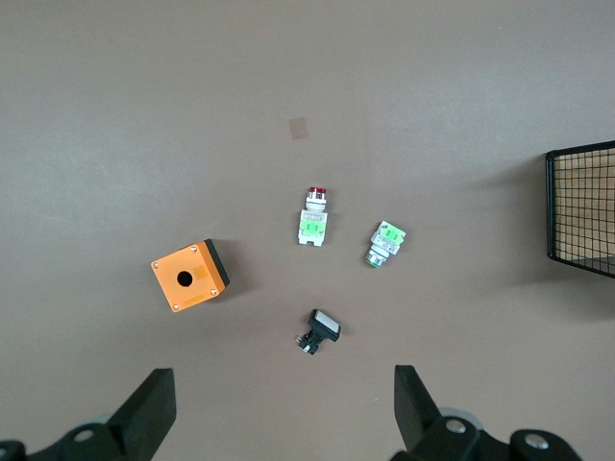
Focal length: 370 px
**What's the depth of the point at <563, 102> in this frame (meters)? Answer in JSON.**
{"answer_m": 0.522}

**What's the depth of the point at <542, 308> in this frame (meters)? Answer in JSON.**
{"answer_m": 0.563}

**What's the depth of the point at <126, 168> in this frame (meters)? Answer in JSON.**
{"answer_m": 0.551}

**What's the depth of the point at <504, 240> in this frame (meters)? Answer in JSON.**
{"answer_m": 0.551}

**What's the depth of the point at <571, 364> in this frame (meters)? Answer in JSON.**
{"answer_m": 0.574}

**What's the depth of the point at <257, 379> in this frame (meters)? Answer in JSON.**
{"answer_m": 0.592}

